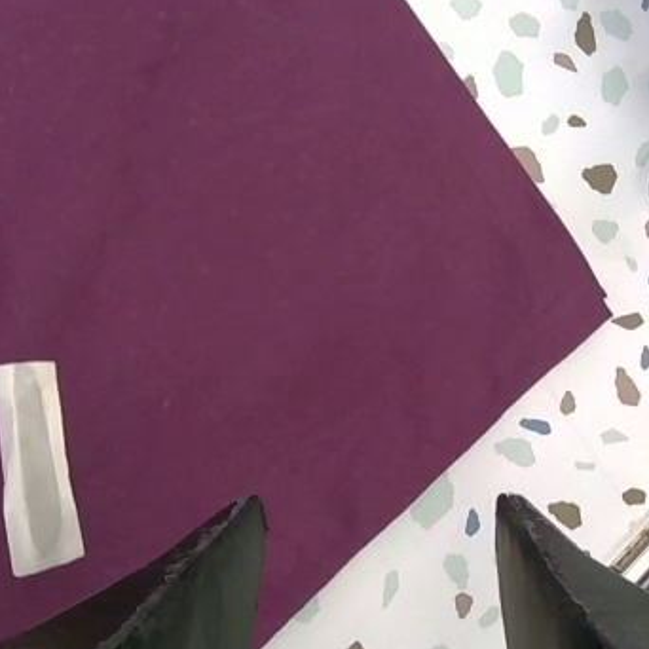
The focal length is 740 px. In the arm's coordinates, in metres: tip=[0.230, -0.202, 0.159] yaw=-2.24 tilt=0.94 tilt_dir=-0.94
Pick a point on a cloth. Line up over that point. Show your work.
Cloth: at (167, 158)
Where the gripper would land: (261, 462)
Offset right in the picture ≈ -0.037 m
Offset up in the picture ≈ 0.112 m
Picture right, in the arm's axes = (cos(yaw), sin(yaw)) = (cos(-2.24), sin(-2.24)) = (-0.620, -0.784)
Picture up, in the arm's axes = (-sin(yaw), cos(yaw)) = (0.784, -0.620)
Move = offset right * picture right + offset up * picture up = -0.037 * (-0.620, -0.784) + 0.112 * (0.784, -0.620) = (0.111, -0.040) m
New position = tip + move = (0.230, -0.202) + (0.111, -0.040) = (0.341, -0.242) m
Distance to move = sqrt(0.111^2 + (-0.040)^2) = 0.118 m
Lined up to begin with (within 0.02 m)? 0.118 >= 0.02, so no
